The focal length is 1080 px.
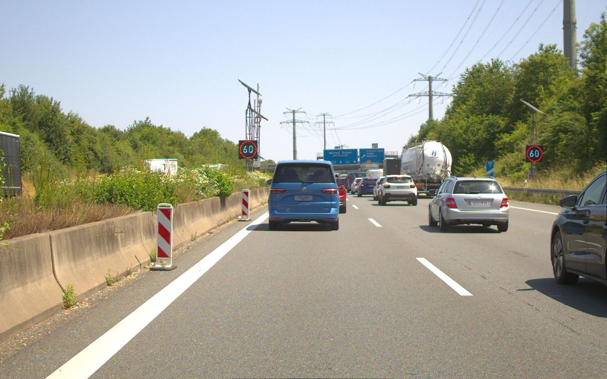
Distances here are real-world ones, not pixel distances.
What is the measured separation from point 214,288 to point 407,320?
3717 millimetres

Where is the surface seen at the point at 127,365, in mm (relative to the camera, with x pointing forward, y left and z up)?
(8612, 1383, -1420)

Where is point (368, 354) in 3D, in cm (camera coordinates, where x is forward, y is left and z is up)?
(903, -56, -140)

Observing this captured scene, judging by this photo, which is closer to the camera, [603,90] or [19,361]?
[19,361]

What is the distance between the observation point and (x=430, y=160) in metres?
71.2

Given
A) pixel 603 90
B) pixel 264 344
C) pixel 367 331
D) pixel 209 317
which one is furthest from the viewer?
pixel 603 90

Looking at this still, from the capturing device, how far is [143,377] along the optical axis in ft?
26.5

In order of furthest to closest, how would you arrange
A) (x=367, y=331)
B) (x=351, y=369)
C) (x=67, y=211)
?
(x=67, y=211)
(x=367, y=331)
(x=351, y=369)

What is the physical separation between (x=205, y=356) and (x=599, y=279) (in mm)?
6078

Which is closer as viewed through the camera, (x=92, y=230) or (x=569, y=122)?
(x=92, y=230)

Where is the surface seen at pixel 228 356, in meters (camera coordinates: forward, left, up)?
(8.91, 0.60, -1.39)

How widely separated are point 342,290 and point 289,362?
5.39m

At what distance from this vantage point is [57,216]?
13.1 metres

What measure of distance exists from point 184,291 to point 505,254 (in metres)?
8.49

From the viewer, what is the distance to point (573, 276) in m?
14.3

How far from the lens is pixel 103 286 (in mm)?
13372

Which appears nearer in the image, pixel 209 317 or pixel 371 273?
pixel 209 317

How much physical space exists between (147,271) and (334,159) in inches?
508

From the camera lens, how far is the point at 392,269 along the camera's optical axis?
1696 cm

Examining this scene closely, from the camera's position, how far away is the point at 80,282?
12542 millimetres

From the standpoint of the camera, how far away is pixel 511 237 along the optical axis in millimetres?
25812

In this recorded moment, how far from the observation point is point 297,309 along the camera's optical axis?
12037mm

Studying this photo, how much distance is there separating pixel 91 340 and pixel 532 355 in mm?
3929
